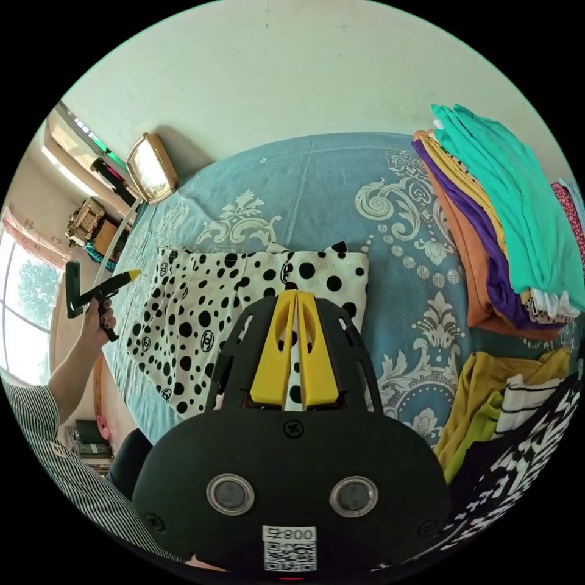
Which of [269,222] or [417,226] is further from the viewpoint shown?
[269,222]

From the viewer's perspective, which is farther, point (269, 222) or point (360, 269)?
point (269, 222)

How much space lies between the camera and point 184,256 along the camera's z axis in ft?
1.425

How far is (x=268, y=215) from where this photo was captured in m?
0.396

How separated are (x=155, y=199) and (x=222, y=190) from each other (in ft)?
2.721

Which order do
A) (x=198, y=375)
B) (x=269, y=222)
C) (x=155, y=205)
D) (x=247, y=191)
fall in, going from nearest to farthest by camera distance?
(x=198, y=375)
(x=269, y=222)
(x=247, y=191)
(x=155, y=205)

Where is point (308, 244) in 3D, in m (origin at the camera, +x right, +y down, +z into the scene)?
(0.028, -0.108, 0.329)

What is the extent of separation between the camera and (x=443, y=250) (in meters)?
0.225

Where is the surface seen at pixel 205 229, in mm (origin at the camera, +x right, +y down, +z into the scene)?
(-283, -218, 477)

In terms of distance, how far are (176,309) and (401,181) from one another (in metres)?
0.637

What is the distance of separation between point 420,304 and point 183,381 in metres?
0.487

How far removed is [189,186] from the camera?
0.681m

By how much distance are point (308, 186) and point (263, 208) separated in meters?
0.129

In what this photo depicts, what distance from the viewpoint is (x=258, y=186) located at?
45.3cm

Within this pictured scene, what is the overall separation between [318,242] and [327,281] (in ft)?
0.323

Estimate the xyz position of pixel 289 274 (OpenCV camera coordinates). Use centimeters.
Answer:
(-1.0, -4.1, 29.5)

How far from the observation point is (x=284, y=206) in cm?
38.7

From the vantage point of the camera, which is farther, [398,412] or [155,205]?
[155,205]

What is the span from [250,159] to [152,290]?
607 millimetres

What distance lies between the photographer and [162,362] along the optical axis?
357 millimetres

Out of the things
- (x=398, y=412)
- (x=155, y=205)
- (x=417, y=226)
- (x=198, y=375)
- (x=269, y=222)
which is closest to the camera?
(x=398, y=412)

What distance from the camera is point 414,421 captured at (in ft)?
0.560

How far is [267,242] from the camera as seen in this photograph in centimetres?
36.9
